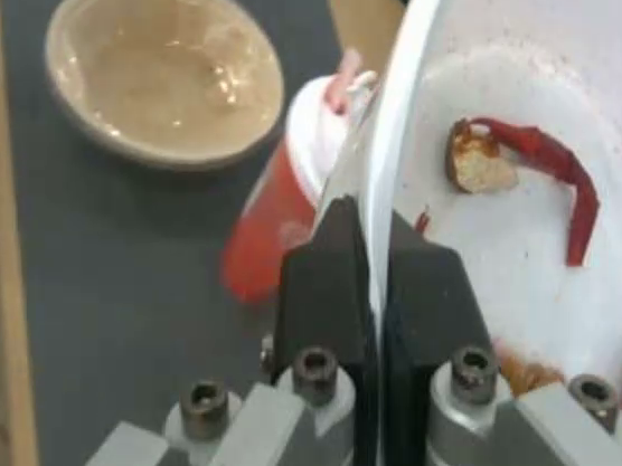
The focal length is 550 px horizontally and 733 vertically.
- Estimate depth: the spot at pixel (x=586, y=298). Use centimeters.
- ~22 centimeters
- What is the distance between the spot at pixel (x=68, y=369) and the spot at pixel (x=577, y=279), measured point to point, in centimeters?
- ~37 centimeters
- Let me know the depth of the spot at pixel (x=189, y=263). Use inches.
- ~20 inches
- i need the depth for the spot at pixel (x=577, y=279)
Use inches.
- ~9 inches
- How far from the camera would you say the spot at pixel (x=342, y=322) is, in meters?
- ~0.10 meters
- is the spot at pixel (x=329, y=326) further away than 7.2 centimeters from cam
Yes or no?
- Yes
